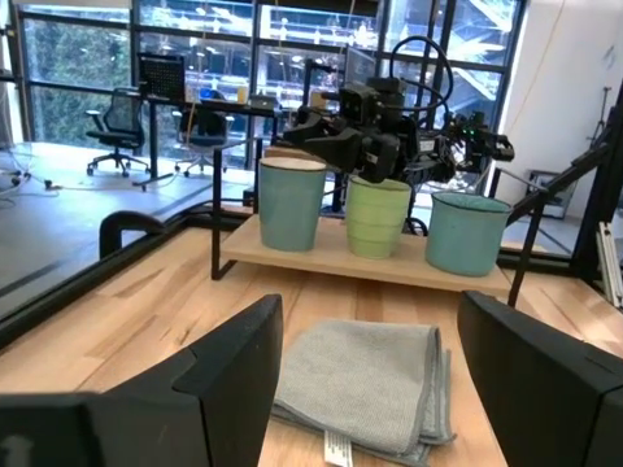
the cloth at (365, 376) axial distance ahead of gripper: 8.7 inches
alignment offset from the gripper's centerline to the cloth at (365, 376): right by 0.8 inches, down by 7.7 inches
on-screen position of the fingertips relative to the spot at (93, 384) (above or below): above
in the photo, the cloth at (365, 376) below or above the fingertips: below
